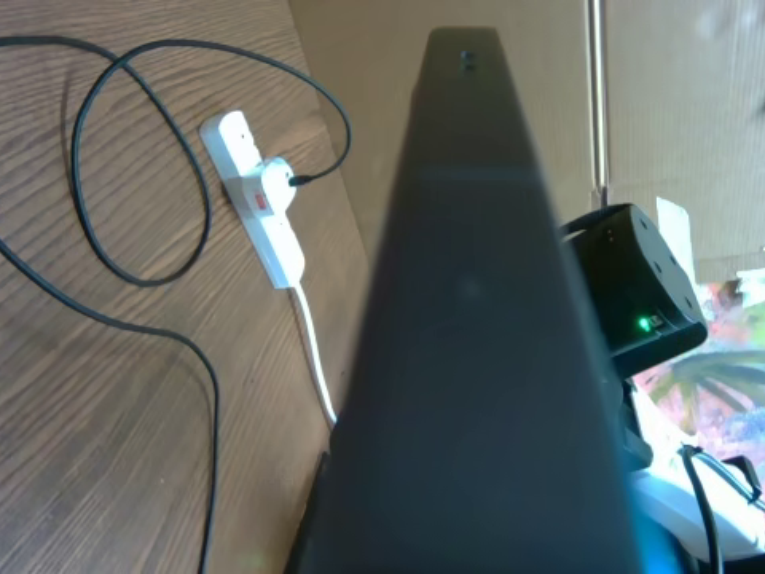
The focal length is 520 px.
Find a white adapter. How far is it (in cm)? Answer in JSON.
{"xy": [254, 176], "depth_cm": 53.3}
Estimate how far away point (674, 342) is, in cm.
22.7
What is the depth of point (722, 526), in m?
0.364
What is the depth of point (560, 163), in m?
0.867
